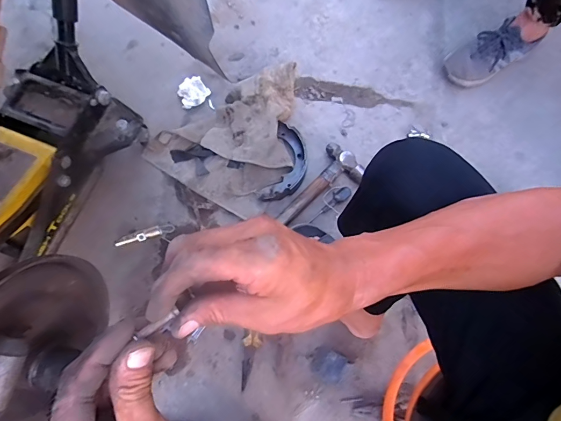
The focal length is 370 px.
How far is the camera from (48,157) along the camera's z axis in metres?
0.779

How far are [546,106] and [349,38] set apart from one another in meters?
0.545

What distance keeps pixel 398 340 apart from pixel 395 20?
0.854 metres

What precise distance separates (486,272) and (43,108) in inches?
34.79

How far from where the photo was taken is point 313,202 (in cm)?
88.5

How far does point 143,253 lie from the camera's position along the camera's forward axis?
33.70 inches

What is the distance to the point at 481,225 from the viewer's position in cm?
29.8

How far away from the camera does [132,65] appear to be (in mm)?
1003

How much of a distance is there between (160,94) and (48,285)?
695mm

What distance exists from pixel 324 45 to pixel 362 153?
329mm

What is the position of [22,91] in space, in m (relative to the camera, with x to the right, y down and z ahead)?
(-0.543, -0.251, 0.818)

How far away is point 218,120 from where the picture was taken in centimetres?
93.7

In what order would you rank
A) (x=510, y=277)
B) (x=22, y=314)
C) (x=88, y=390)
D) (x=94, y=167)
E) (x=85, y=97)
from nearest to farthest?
(x=88, y=390)
(x=510, y=277)
(x=22, y=314)
(x=85, y=97)
(x=94, y=167)

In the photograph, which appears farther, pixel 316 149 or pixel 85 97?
pixel 316 149

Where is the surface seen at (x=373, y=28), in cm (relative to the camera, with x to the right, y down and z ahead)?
(26.0, -50.3, 103.6)

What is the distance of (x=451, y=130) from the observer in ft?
3.067

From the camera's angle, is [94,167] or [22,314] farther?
[94,167]

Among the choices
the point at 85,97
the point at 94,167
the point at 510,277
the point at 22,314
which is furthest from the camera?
the point at 94,167

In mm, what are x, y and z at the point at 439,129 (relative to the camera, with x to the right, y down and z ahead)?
(409, -207, 940)

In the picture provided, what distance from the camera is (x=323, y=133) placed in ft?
3.085

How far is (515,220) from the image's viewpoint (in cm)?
30.1

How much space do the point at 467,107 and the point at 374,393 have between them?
731 mm
